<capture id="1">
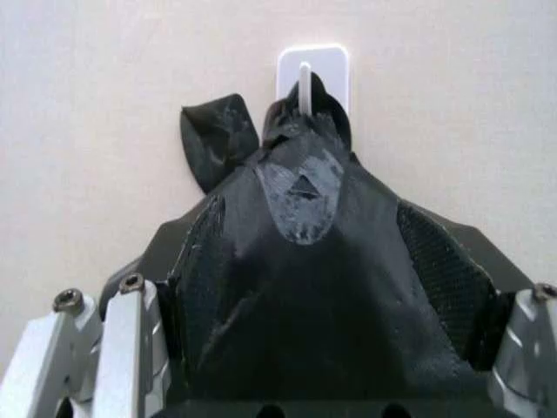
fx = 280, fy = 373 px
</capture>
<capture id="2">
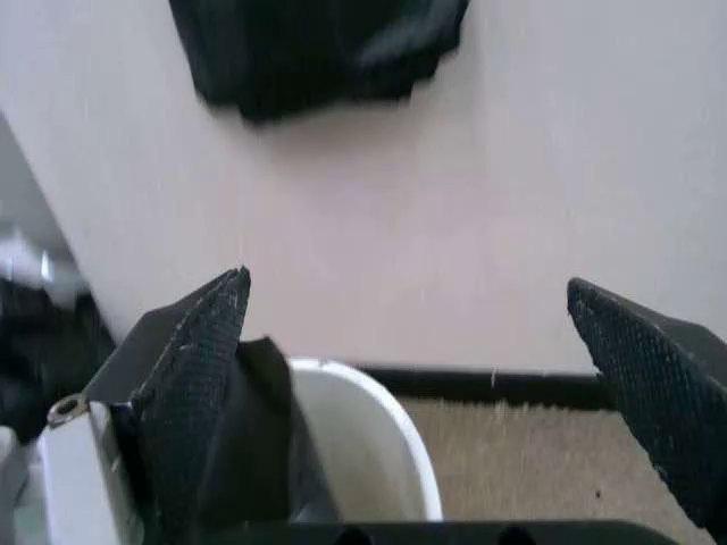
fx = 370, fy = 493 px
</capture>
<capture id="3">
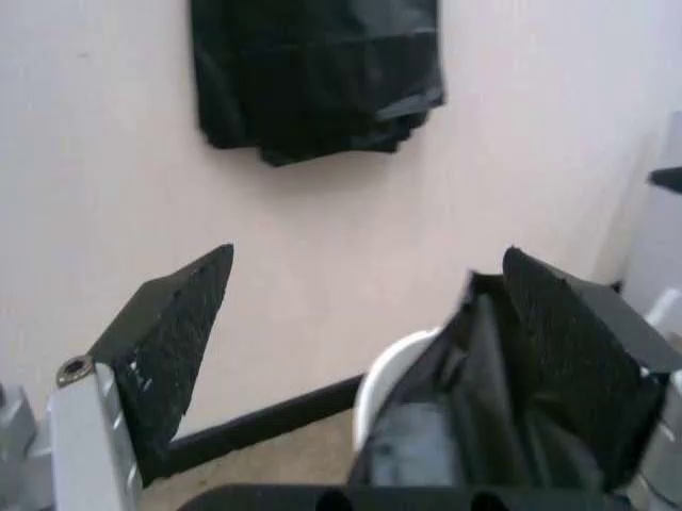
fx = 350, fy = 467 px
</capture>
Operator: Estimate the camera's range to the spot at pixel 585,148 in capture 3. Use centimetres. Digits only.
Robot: 77.8
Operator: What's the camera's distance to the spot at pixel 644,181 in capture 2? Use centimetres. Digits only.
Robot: 42.6
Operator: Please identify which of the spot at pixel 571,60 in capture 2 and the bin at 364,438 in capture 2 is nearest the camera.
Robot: bin at 364,438 in capture 2
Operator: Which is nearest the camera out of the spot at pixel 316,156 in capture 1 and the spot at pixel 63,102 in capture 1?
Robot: spot at pixel 316,156 in capture 1
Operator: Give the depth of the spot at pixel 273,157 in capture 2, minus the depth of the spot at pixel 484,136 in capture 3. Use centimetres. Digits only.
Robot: -12.2
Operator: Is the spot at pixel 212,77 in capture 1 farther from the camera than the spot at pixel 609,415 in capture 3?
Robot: yep
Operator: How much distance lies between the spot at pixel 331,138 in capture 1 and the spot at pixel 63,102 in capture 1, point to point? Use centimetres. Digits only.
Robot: 24.9
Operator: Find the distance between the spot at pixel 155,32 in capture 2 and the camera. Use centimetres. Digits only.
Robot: 50.0
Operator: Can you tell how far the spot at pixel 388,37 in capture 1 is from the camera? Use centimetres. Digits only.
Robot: 18.7
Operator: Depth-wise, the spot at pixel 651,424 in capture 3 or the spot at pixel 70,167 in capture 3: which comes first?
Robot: spot at pixel 651,424 in capture 3
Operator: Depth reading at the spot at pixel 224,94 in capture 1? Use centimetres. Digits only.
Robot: 21.6
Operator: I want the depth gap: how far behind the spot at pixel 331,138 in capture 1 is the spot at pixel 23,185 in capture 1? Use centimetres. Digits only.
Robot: 12.6
